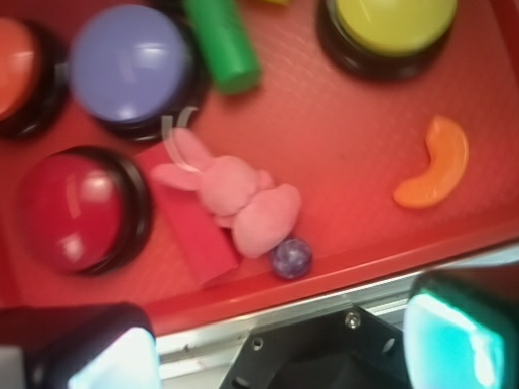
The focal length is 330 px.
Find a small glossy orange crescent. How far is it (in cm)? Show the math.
Pixel: (434, 164)
Edges: (415, 208), (459, 125)
Size in pixels = √((459 - 415)² + (208 - 125)²) = 94 px
Real size ≈ 5.8 cm
Depth = focal length × real size / size in pixels = 330 × 5.8 / 94 = 20.4 cm
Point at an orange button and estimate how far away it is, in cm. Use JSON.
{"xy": [4, 71], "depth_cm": 18.6}
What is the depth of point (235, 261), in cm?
20.1
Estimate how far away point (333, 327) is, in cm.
19.3
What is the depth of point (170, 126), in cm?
19.4
